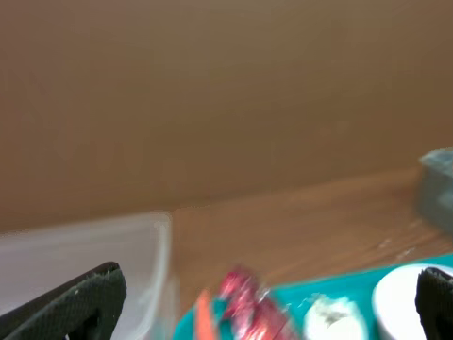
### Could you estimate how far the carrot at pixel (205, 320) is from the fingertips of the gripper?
264 mm

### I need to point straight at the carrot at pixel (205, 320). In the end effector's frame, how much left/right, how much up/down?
left by 69 mm; down by 209 mm

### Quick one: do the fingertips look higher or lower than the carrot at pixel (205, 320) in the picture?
higher

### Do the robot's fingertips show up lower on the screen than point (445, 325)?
no

